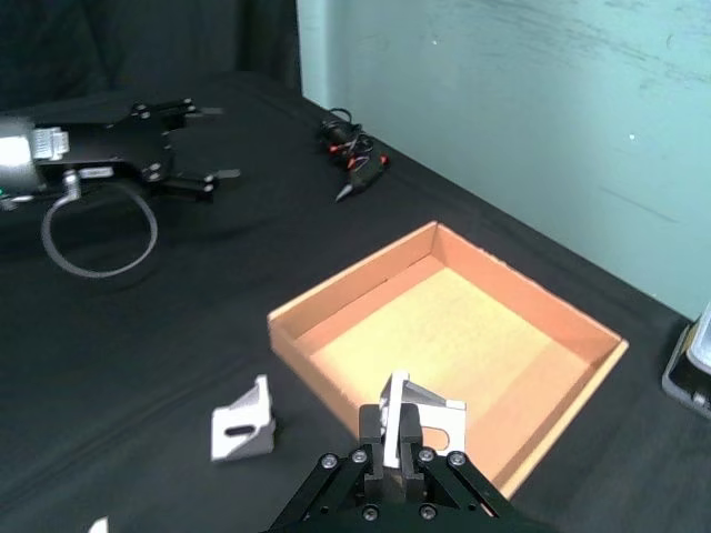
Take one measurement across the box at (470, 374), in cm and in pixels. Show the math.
True size ≈ 20.2 cm
Opposite edges: (324, 282), (561, 432)
Apparent size = √((561 − 324)² + (432 − 282)²) = 280 px
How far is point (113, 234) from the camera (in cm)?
44.7
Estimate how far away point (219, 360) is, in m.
0.35
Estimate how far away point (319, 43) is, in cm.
105.6
